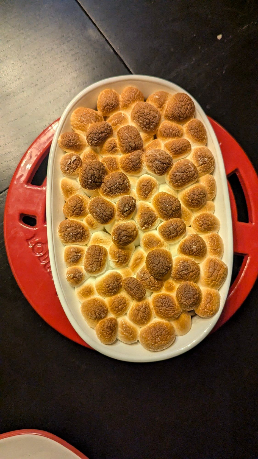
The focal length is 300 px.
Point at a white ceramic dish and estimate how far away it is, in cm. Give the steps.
Pixel: (58, 217)
Opposite edges: (120, 77), (140, 361)
Span in the image = sqrt((140 - 120)^2 + (361 - 77)^2) = 285 px
Physical span: about 28.5 cm
Depth = focal length * physical span / span in the image = 300 * 28.5 / 285 = 30.0 cm
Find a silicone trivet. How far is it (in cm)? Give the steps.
Pixel: (37, 241)
Opposite edges: (5, 239), (257, 219)
Span in the image = sqrt((257 - 5)^2 + (239 - 219)^2) = 253 px
Physical span: about 28.9 cm
Depth = focal length * physical span / span in the image = 300 * 28.9 / 253 = 34.3 cm
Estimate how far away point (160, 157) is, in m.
0.295
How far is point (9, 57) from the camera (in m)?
0.379
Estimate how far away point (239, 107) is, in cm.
38.6
